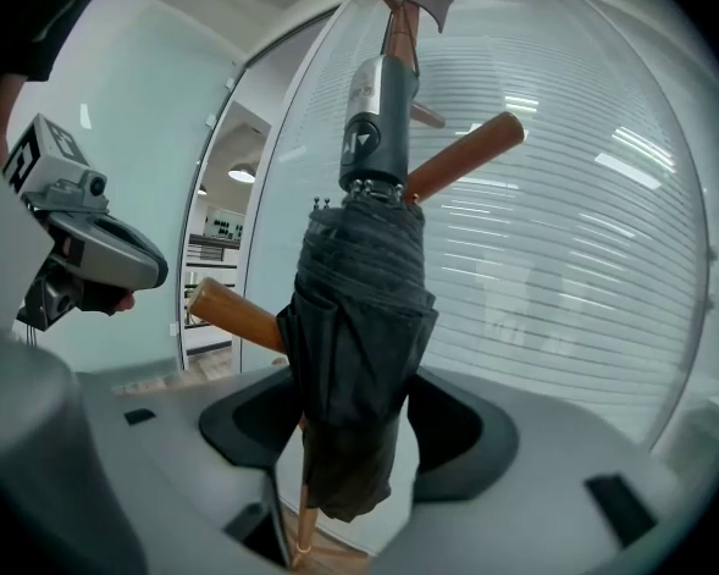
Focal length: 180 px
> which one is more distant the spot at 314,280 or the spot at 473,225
the spot at 473,225
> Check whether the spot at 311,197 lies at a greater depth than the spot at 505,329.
yes
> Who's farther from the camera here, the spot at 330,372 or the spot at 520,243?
The spot at 520,243, I'd say.
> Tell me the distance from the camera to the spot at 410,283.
Its depth is about 3.3 inches.
